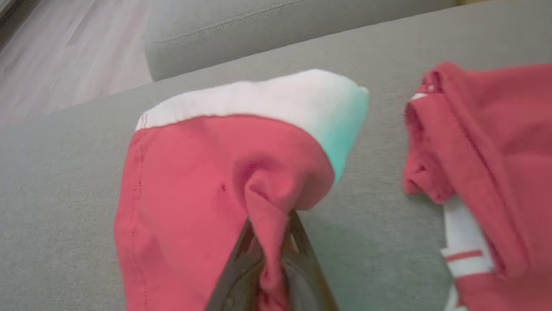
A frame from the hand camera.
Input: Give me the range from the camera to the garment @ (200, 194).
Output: 12 cm
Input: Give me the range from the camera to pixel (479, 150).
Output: 16 cm
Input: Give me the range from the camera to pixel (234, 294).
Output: 6 cm
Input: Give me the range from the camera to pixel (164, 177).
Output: 14 cm
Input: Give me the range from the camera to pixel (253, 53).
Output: 52 cm
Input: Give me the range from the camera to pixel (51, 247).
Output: 25 cm
